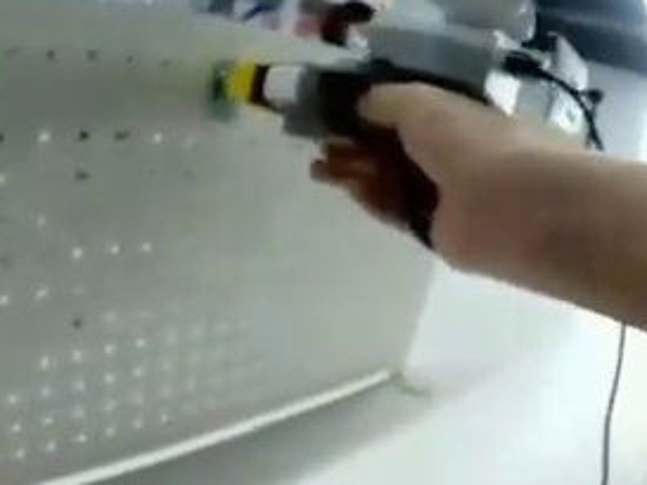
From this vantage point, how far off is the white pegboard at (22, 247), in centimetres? 26.9 cm
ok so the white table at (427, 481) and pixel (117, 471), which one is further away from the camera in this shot the white table at (427, 481)
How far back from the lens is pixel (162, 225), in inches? 13.4 in
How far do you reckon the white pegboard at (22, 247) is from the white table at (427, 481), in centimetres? 41.8 cm
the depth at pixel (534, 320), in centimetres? 101.5 cm
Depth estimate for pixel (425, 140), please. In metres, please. 0.214 m
